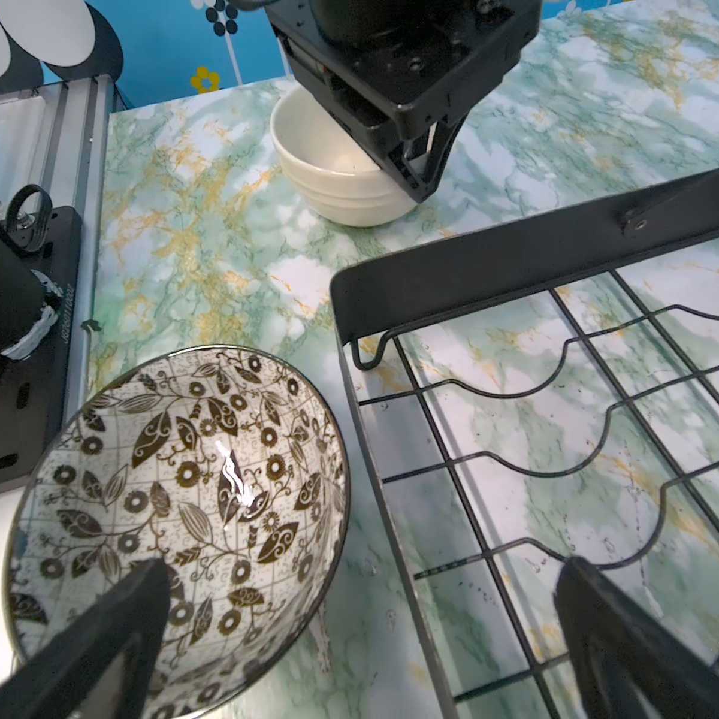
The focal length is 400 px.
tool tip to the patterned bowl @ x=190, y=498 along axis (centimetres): 8
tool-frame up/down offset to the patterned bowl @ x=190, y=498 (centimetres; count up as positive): -5
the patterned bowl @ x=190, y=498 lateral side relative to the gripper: left
